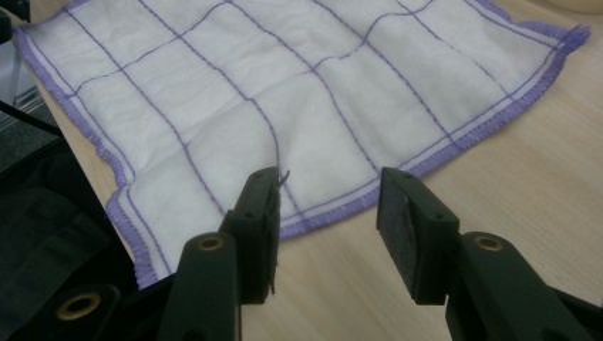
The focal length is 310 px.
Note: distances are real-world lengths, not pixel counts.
From the point at (467,120) to the point at (563,98) it is 2.1 inches.
Looking through the camera, the point at (97,166) is about 7.1 inches away.
Going straight from the point at (246,70) to the point at (452,46) covers 5.1 inches.
The distance from the point at (152,70) to the point at (488,87) is 8.2 inches.
